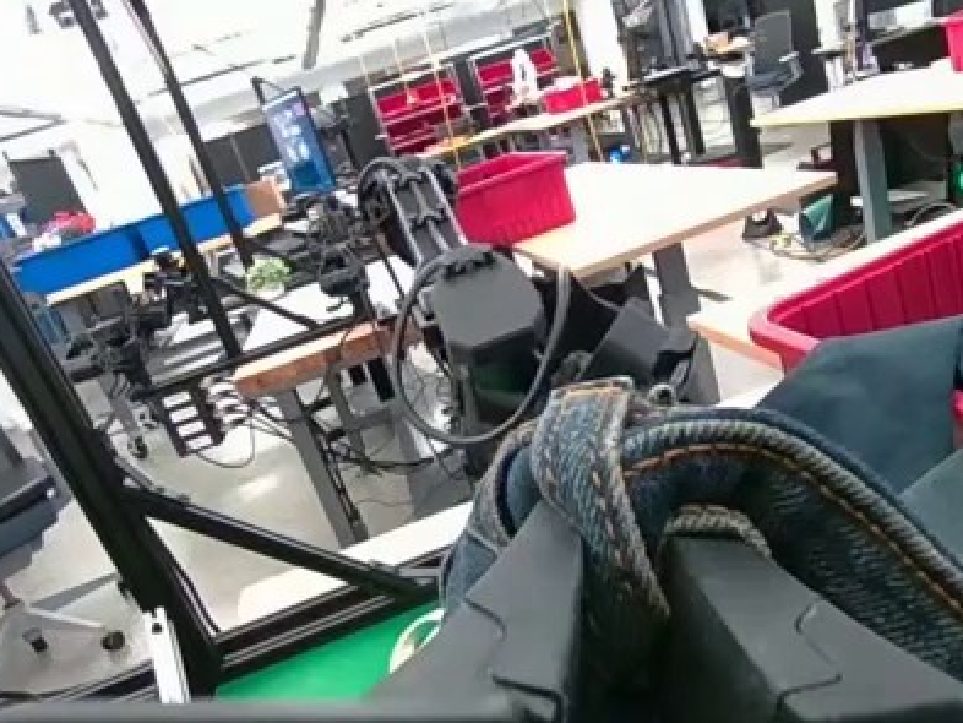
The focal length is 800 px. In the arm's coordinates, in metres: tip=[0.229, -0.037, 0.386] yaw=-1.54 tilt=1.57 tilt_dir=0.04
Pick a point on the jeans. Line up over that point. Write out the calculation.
Jeans: pixel (604, 469)
Where the gripper would land: (604, 554)
Error right in the image ~ 0.004 m
Error up in the image ~ -0.010 m, ignoring height (the point only appears above the landing spot because of the viewpoint)
Image right, in the arm's axes = (cos(yaw), sin(yaw)) = (cos(-1.54), sin(-1.54)) = (0.031, -1.000)
Image up, in the arm's axes = (-sin(yaw), cos(yaw)) = (1.000, 0.031)
Move = error right * image right + error up * image up = 0.004 * (0.031, -1.000) + (-0.010) * (1.000, 0.031) = (-0.010, -0.004) m
New position = tip + move = (0.229, -0.037) + (-0.010, -0.004) = (0.219, -0.041) m
Distance to move = sqrt((-0.010)**2 + (-0.004)**2) = 0.011 m
Lined up to begin with (within 0.02 m)? 0.011 < 0.02, so yes
